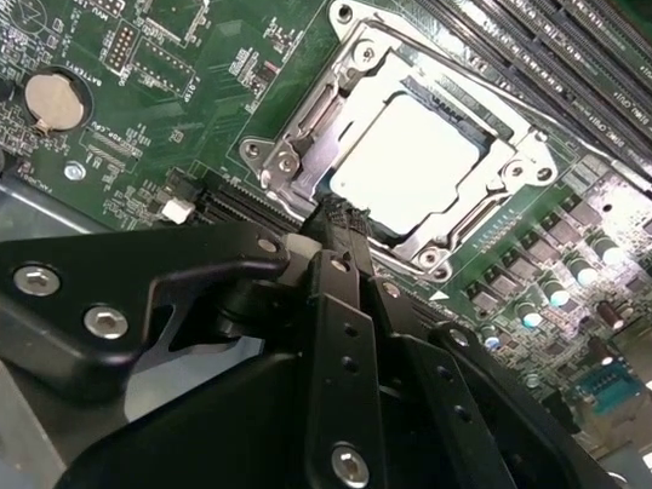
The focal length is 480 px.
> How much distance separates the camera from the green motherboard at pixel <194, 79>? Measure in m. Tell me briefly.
The camera sees the green motherboard at pixel <194, 79> at a depth of 0.164 m.
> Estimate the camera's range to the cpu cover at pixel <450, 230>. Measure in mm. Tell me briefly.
The depth of the cpu cover at pixel <450, 230> is 191 mm.
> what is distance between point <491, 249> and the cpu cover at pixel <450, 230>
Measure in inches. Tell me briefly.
Measured in 3D, the distance from point <491, 249> to the cpu cover at pixel <450, 230> is 0.9 in.
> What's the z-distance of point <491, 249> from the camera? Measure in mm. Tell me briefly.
Relative to the camera, point <491, 249> sits at a depth of 201 mm.
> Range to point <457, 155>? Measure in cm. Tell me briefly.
The distance between the lens and point <457, 155> is 17.1 cm.
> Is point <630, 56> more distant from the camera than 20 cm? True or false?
False
